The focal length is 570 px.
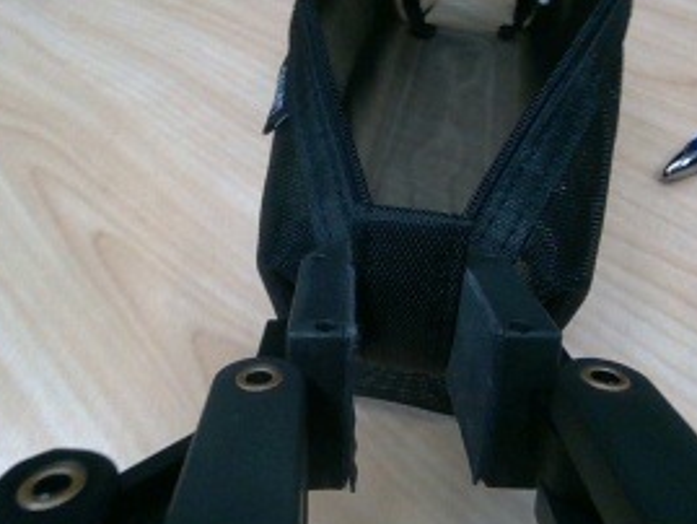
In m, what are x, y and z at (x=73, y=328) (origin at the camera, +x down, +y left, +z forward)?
(0.021, 0.086, 0.175)

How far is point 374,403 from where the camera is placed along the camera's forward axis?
0.513ft

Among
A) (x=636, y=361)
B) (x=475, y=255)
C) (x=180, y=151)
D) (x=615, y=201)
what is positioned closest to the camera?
(x=475, y=255)

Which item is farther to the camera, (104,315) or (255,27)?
(255,27)

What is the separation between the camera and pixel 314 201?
0.097 meters

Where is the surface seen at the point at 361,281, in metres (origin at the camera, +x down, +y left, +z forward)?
(0.003, -0.002, 0.093)

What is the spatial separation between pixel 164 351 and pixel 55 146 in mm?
115

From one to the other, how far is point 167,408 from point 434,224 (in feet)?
0.346

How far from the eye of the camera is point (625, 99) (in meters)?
0.235

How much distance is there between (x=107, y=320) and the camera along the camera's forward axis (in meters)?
0.176

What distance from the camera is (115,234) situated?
0.650 feet

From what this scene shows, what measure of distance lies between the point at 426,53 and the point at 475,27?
0.030 m

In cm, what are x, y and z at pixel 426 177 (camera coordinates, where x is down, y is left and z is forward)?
(-3.1, -2.9, 20.9)

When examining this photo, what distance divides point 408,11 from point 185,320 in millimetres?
177

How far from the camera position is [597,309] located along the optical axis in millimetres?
173

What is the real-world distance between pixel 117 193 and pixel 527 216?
166mm

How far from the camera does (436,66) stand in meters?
0.251

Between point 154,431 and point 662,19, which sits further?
point 662,19

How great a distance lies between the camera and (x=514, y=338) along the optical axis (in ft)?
0.236

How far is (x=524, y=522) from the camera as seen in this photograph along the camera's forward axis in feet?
0.447

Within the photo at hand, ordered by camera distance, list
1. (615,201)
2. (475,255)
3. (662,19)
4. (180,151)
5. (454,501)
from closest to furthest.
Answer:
(475,255) < (454,501) < (615,201) < (180,151) < (662,19)

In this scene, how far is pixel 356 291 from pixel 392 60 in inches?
7.21

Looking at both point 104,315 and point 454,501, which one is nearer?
point 454,501
